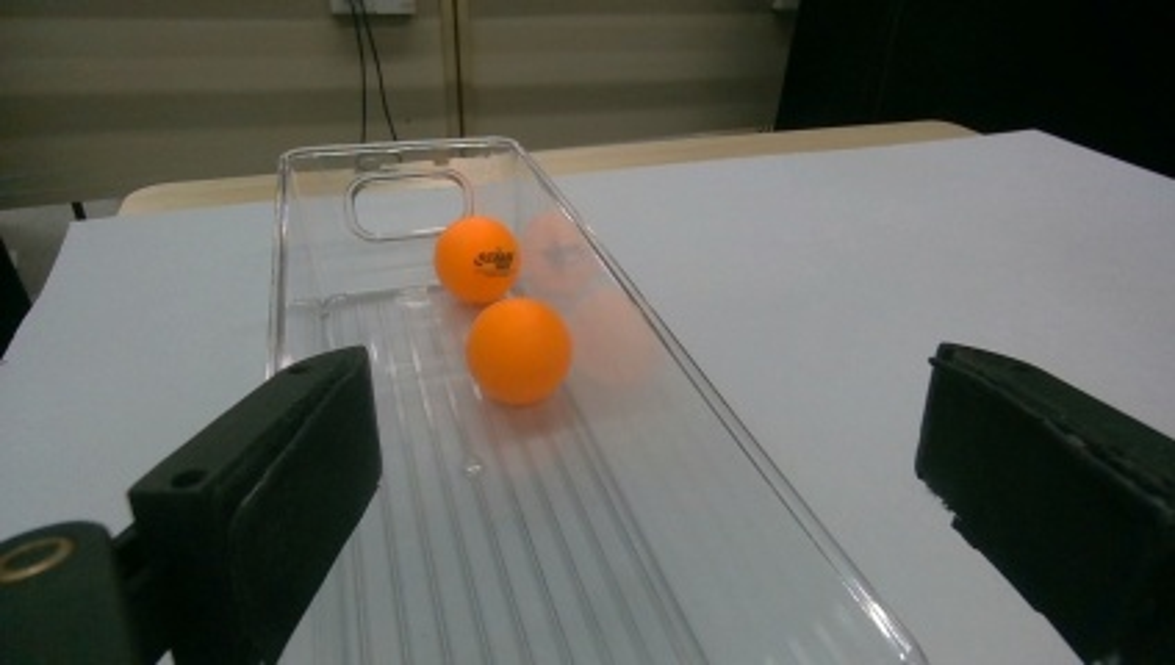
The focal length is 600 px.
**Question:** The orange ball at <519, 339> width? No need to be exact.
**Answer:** 4 centimetres

